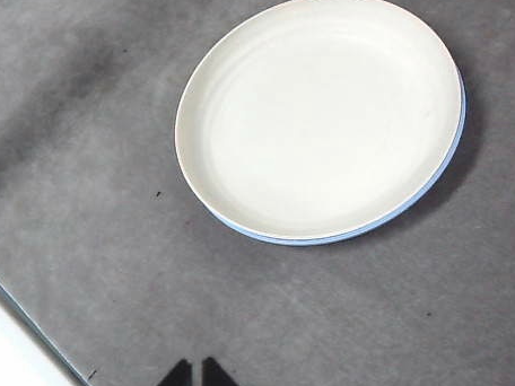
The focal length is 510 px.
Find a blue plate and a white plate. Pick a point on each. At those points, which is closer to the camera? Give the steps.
Blue plate: at (438, 172), depth ≈ 32.0 cm
White plate: at (317, 111), depth ≈ 39.4 cm
Compare the depths: 32.0 < 39.4
Answer: blue plate
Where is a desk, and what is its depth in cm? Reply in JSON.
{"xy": [366, 345], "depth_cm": 32.2}
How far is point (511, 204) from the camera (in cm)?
32.1
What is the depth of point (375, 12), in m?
0.38
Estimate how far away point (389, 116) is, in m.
0.37
